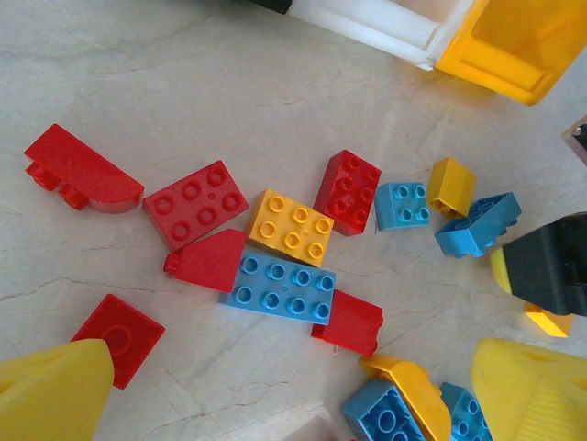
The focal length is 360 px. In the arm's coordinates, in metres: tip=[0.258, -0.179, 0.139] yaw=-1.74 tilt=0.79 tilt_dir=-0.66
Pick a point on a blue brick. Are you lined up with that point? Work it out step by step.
Blue brick: pixel (271, 285)
Spot straight below the gripper: (197, 328)
Gap right in the image ≈ 0.037 m
Gap up in the image ≈ 0.023 m
Image right, in the arm's axes = (cos(yaw), sin(yaw)) = (cos(-1.74), sin(-1.74)) = (-0.168, -0.986)
Image up, in the arm's axes = (-sin(yaw), cos(yaw)) = (0.986, -0.168)
Move = gap right · image right + gap up · image up = 0.037 · (-0.168, -0.986) + 0.023 · (0.986, -0.168) = (0.016, -0.040) m
Target = tip + move = (0.258, -0.179) + (0.016, -0.040) = (0.274, -0.219) m
Length of the move = √(0.016² + (-0.040)²) = 0.043 m
Lined up (within 0.02 m)? 0.043 ≥ 0.02, so no
